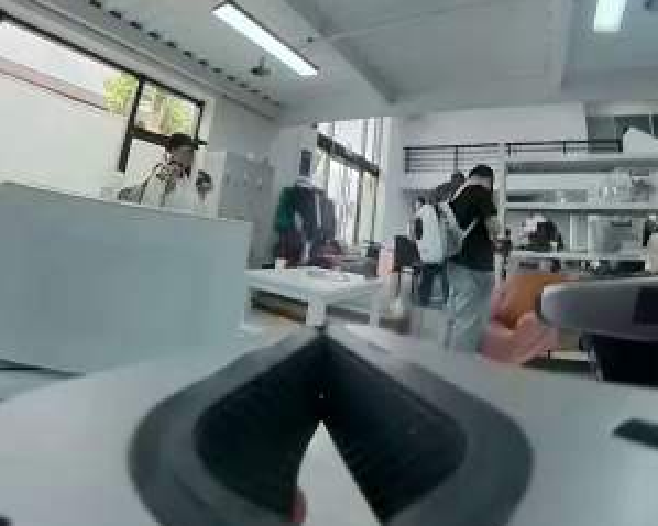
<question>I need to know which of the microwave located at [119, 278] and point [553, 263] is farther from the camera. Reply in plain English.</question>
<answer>Point [553, 263] is the more distant one.</answer>
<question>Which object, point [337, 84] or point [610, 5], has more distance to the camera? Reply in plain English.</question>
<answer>That's point [337, 84].</answer>
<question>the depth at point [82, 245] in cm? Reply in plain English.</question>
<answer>The camera is 37 cm from point [82, 245].</answer>
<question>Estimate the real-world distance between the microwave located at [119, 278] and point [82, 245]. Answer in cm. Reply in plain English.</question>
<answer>That's roughly 6 cm.</answer>
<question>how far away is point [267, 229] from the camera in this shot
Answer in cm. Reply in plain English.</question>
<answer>That's 434 cm.</answer>
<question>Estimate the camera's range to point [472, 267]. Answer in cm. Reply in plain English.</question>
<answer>Depth: 227 cm.</answer>
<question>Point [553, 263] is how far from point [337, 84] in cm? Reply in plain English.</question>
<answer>Straight line: 313 cm.</answer>
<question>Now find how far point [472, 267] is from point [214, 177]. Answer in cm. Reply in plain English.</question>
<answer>Estimated: 284 cm.</answer>
